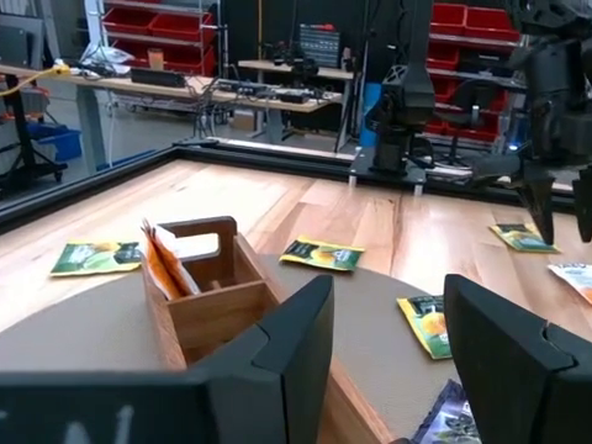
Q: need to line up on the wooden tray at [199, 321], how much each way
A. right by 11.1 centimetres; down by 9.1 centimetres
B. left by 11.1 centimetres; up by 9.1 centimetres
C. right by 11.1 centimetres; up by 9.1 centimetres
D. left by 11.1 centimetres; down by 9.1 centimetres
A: D.
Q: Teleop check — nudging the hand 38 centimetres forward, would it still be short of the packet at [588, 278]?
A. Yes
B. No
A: B.
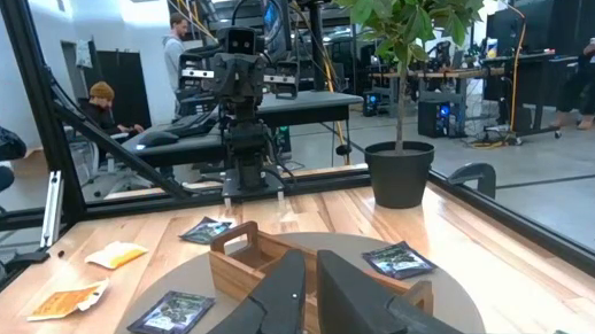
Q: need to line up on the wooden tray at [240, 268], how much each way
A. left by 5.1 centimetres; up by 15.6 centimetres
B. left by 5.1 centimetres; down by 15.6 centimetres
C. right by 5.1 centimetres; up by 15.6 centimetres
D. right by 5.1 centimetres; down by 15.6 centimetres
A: B.
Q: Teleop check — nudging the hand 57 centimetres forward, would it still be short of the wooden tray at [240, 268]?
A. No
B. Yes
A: A.
